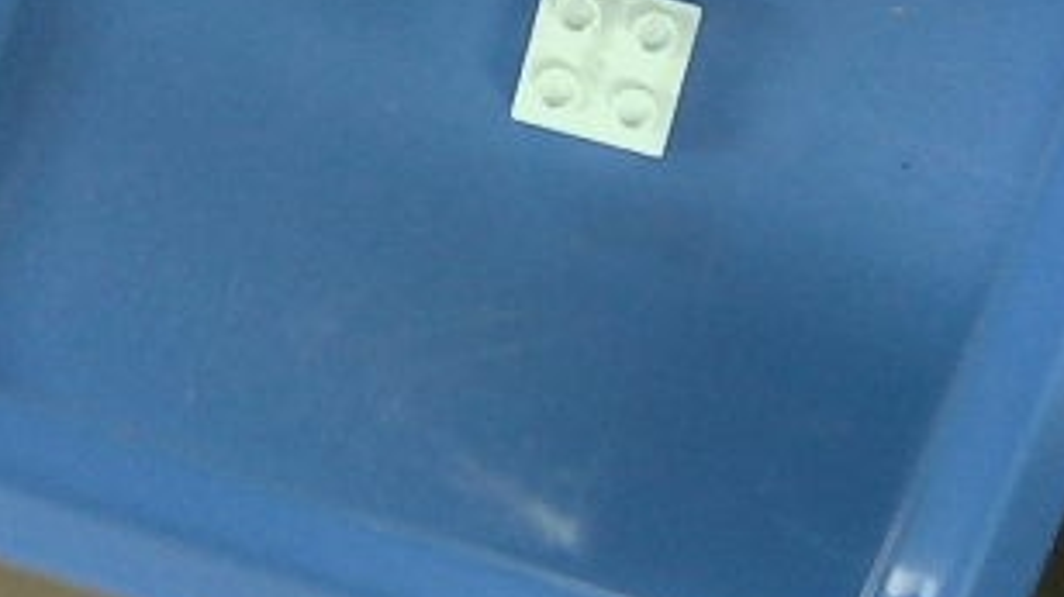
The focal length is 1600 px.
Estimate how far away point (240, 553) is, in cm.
33.3
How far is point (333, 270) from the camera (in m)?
0.373
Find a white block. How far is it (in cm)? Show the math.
Location: (613, 46)
Endpoints: (531, 41), (681, 82)
Size in pixels = √((681 − 531)² + (82 − 41)²) = 156 px
Physical size ≈ 3.6 cm
Depth = focal length × physical size / size in pixels = 1600 × 3.6 / 156 = 36.9 cm
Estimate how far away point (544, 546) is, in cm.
38.3
